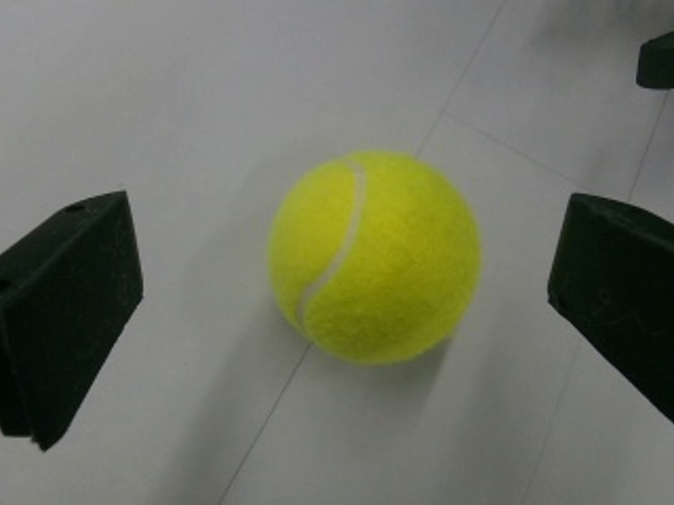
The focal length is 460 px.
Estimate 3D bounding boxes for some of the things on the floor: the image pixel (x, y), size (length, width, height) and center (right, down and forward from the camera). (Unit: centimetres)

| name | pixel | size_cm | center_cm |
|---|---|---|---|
| yellow tennis ball | [375, 255] | [5.8, 5.4, 6.4] | [0.8, 0.7, 14.7] |

